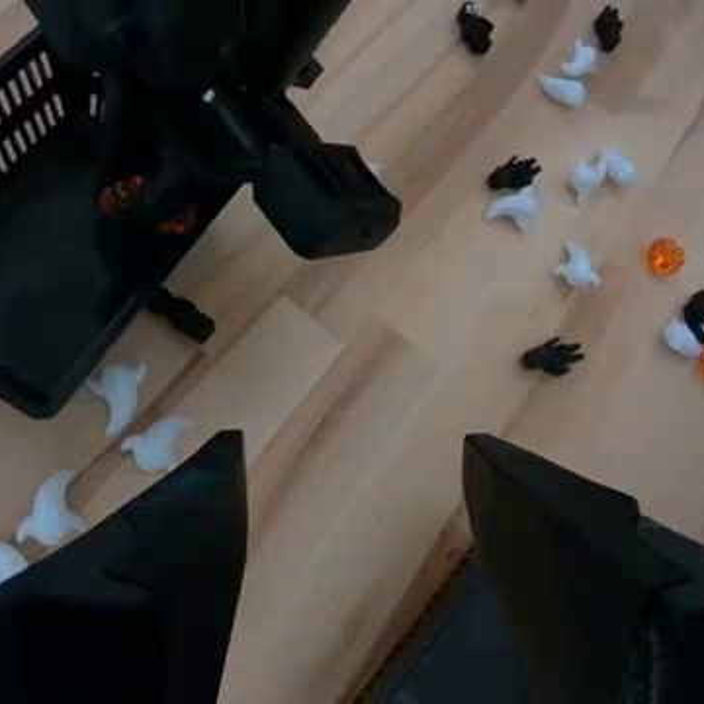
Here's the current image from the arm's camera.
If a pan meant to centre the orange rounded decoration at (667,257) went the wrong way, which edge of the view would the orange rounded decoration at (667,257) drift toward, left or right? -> Right.
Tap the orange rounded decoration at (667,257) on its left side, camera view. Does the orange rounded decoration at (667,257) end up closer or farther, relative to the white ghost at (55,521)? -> Farther.
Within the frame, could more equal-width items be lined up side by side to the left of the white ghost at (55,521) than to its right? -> No.
